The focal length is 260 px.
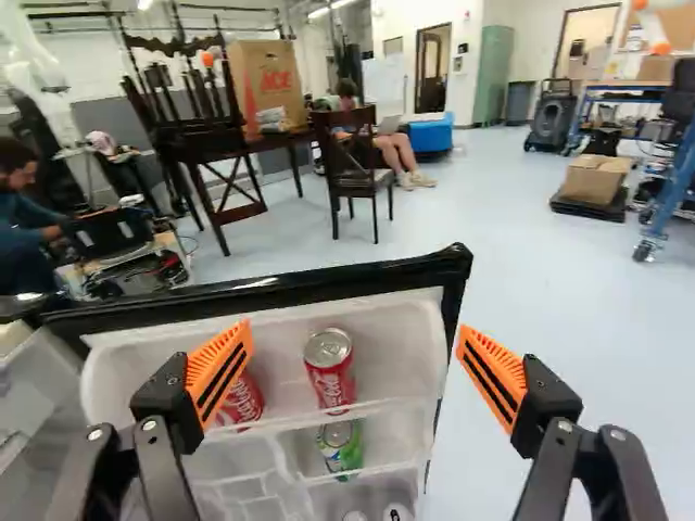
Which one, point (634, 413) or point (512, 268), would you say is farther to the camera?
point (512, 268)

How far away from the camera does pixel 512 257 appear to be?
5.420 feet

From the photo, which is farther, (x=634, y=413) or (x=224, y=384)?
(x=634, y=413)

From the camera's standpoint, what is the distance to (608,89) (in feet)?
9.60

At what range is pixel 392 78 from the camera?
5.64 metres

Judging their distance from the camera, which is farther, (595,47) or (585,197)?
(595,47)

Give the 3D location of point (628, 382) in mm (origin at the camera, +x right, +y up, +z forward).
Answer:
(1002, -412, 939)

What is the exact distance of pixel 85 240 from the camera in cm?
115.4

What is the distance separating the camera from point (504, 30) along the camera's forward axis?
500.1cm

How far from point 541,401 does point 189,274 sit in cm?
177.0

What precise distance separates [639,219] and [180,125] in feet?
10.86

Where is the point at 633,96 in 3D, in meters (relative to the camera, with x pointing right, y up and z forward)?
(3.101, 1.995, 2.788)

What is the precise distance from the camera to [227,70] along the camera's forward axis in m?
1.49

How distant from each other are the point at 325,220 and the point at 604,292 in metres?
1.98

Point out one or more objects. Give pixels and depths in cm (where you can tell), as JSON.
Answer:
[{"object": "green can", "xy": [342, 443]}, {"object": "stacked table", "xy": [232, 151], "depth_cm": 171.2}, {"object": "wooden chair", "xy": [353, 175], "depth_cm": 185.5}]

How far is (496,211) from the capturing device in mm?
2244

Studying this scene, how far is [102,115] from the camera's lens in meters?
2.24

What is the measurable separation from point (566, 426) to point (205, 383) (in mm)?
160
